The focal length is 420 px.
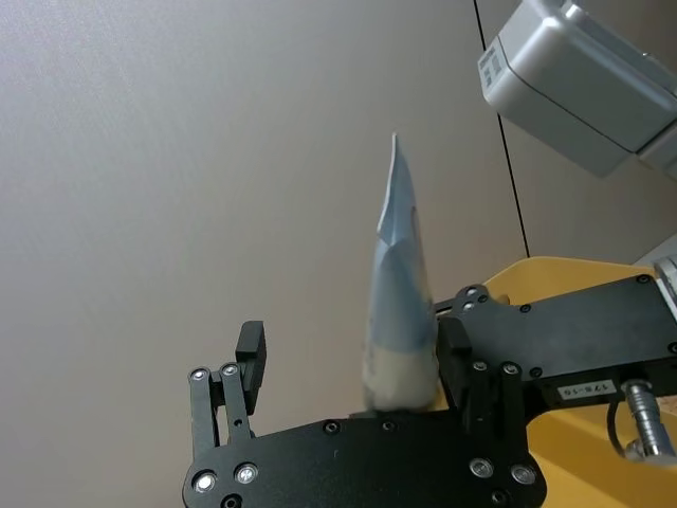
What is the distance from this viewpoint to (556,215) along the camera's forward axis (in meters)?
0.597

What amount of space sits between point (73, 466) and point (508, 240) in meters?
0.544

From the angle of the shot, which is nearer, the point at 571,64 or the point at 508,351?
the point at 571,64

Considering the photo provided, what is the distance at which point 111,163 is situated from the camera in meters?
0.346

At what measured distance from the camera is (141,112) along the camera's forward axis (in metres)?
0.350

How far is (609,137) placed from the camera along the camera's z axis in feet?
0.345

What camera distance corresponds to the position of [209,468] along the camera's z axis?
0.413 ft

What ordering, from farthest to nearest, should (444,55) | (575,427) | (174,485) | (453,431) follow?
(444,55), (174,485), (575,427), (453,431)

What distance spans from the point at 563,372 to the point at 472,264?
1.262ft

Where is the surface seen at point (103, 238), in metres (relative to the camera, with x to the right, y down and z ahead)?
(-0.199, -0.014, 0.350)

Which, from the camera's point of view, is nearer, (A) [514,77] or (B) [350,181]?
(A) [514,77]

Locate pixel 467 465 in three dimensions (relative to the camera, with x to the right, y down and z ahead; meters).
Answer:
(0.039, 0.062, 0.123)

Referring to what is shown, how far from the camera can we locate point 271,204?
0.410 metres

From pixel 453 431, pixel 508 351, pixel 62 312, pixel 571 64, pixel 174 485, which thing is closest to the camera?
pixel 571 64

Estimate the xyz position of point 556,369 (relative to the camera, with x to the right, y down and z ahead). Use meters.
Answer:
(0.089, 0.046, 0.168)

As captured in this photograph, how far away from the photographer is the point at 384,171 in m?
0.461

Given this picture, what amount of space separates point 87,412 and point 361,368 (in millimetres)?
276

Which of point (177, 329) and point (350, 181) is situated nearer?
point (177, 329)

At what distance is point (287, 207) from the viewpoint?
1.370ft

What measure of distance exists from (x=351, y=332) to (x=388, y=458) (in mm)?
345

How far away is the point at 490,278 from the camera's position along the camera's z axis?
554 millimetres

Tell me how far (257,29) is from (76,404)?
37.2 cm

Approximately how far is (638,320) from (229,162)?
33.3 cm
